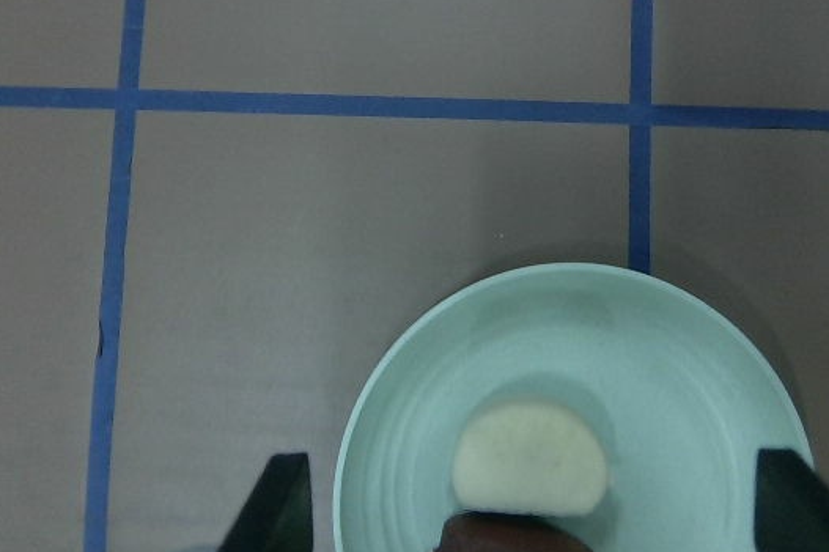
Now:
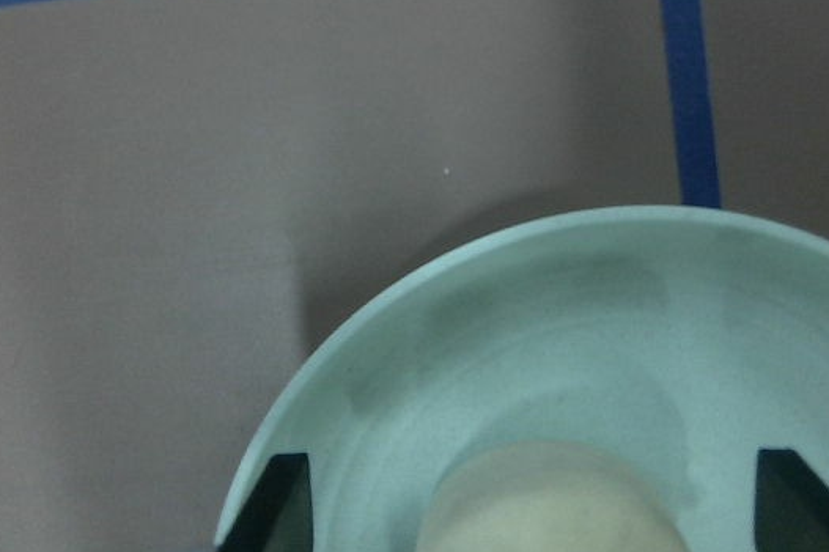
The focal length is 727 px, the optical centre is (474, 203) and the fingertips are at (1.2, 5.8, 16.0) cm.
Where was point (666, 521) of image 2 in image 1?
[594, 432]
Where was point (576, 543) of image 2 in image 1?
[544, 433]
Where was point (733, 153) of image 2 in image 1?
[659, 249]
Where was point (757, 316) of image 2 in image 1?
[661, 341]
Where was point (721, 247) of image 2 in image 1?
[643, 296]
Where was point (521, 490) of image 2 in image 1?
[518, 404]
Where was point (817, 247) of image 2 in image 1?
[694, 303]
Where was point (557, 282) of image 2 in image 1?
[554, 305]
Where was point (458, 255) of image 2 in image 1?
[501, 277]
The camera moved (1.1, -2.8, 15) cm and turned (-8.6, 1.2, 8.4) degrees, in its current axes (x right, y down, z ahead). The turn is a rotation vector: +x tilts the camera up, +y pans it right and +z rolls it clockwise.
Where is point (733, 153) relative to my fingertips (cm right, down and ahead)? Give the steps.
In image 1: (659, 249)
Lens distortion: small
Without the rotation = (659, 249) rotated by (8.6, -1.2, -8.4) degrees = (640, 114)
Parallax in x = 640 - 733 = -93 px
Pixels from centre = 640 - 474 = 166 px
Depth = (focal length * move right - pixels from centre * move ahead) / parallax = (727 * 1.1 - 166 * 15) / (-93) = (799.7 - 2490) / (-93) = -1690.3 / (-93) = 18.2 cm
Right of the camera = (x - centre x) * depth / focal length = (733 - 474) * 18.2 / 727 = 6.5 cm
Down from the camera = (y - centre y) * depth / focal length = (153 - 203) * 18.2 / 727 = -1.3 cm
Offset = (right, down, depth) - fingertips = (6.5, -1.3, 18.2) - (1.2, 5.8, 16.0) = (5.3, -7.1, 2.2) cm
Would closing now pinch that exact spot? no
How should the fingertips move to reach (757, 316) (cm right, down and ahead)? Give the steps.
In image 1: (661, 341)
Lens distortion: small
Without the rotation = (661, 341) rotated by (8.6, -1.2, -8.4) degrees = (652, 203)
Parallax in y = 203 - 316 = -113 px
Pixels from centre = 203 - 203 = 0 px
Depth = (focal length * move down - pixels from centre * move ahead) / parallax = (727 * (-2.8) - 0 * 15) / (-113) = (-2035.6 - 0) / (-113) = -2035.6 / (-113) = 18.0 cm
Right of the camera = (x - centre x) * depth / focal length = (757 - 474) * 18.0 / 727 = 7.0 cm
Down from the camera = (y - centre y) * depth / focal length = (316 - 203) * 18.0 / 727 = 2.8 cm
Offset = (right, down, depth) - fingertips = (7.0, 2.8, 18.0) - (1.2, 5.8, 16.0) = (5.8, -3.0, 2.0) cm
Would closing now pinch that exact spot? no
